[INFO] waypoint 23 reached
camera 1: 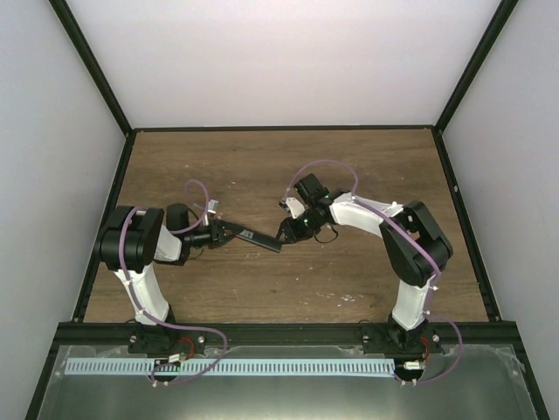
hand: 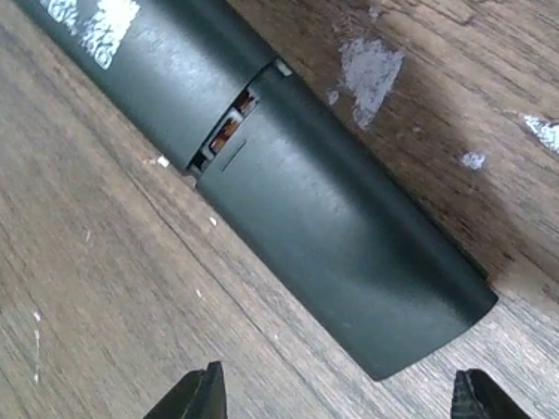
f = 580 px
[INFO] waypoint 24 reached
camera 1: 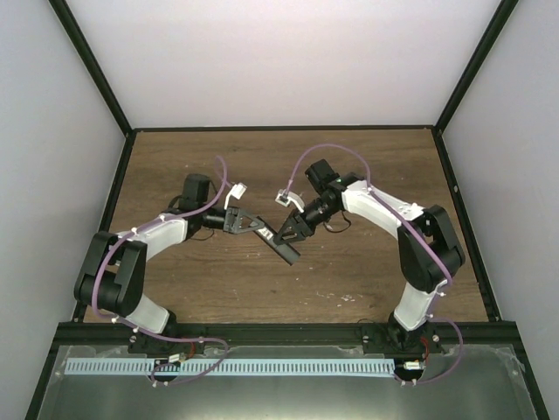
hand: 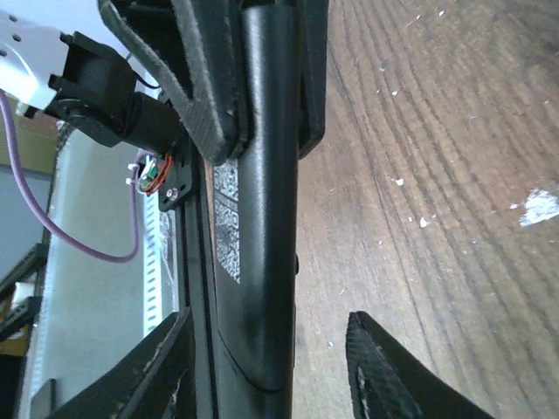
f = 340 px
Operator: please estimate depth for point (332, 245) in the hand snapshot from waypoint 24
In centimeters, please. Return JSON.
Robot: {"answer_cm": 25.3}
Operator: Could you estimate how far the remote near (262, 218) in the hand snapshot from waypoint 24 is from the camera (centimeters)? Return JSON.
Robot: {"answer_cm": 7.7}
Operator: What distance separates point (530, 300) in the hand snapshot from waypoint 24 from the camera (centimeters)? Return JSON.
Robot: {"answer_cm": 16.7}
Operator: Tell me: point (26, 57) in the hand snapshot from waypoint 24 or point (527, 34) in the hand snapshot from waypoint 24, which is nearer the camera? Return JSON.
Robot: {"answer": "point (527, 34) in the hand snapshot from waypoint 24"}
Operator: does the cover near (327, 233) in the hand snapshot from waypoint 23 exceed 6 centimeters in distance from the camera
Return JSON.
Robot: {"answer": true}
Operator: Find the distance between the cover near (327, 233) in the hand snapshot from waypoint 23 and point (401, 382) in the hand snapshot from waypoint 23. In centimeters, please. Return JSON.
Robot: {"answer_cm": 4.7}
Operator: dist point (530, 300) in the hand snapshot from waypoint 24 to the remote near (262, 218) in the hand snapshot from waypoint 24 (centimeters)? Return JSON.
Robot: {"answer_cm": 16.4}
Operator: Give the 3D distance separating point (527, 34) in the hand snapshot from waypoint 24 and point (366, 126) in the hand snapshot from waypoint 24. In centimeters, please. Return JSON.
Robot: {"answer_cm": 10.6}
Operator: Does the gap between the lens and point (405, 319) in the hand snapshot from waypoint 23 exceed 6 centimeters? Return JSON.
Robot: {"answer": true}
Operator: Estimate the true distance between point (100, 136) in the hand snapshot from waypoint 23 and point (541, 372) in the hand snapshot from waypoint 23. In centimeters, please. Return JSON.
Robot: {"answer_cm": 15.7}
